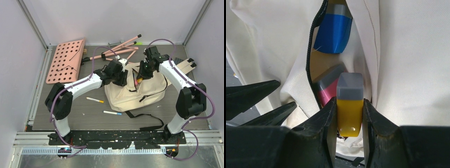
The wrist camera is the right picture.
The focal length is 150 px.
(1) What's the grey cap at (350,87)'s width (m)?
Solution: Around 0.021 meters, I'd say.
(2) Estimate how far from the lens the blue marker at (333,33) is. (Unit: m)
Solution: 0.165 meters from the camera.
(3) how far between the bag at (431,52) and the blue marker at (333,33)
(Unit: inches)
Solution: I get 4.1 inches.
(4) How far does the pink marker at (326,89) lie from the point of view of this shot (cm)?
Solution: Estimated at 15.0 centimeters.
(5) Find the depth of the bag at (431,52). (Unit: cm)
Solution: It's about 15.5 centimeters away.
